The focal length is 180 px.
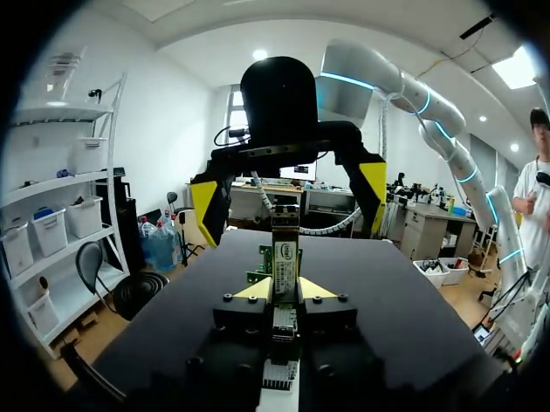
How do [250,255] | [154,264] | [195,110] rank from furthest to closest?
[195,110]
[154,264]
[250,255]

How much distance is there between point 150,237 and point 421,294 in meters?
1.974

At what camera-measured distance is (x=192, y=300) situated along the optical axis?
1.023 feet

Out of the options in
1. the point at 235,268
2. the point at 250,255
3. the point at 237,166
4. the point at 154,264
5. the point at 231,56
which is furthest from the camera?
the point at 231,56

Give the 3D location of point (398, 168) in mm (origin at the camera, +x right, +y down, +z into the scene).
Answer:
(2070, -657, 2544)

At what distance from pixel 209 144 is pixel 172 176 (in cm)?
117.3

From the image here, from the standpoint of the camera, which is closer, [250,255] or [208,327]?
[208,327]

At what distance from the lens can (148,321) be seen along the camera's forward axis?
22.4 cm

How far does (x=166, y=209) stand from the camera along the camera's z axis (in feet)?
7.663

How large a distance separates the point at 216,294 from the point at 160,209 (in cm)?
239.8

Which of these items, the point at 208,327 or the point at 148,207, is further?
the point at 148,207

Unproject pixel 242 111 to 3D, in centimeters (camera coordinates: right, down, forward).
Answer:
(-63.5, -179.0, 311.4)

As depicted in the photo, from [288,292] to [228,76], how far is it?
3.404 m

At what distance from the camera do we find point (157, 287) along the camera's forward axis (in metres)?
0.620

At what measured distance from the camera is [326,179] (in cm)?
292.2

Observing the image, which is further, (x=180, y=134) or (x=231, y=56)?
(x=180, y=134)

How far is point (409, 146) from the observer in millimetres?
2411

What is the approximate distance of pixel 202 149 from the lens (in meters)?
3.048

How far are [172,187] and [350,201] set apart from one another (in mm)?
2743

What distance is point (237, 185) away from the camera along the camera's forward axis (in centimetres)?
266.0

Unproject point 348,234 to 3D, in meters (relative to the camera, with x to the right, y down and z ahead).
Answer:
(1.151, 0.443, 2.689)

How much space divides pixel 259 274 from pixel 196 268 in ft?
1.059

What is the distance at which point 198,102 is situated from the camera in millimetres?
2625
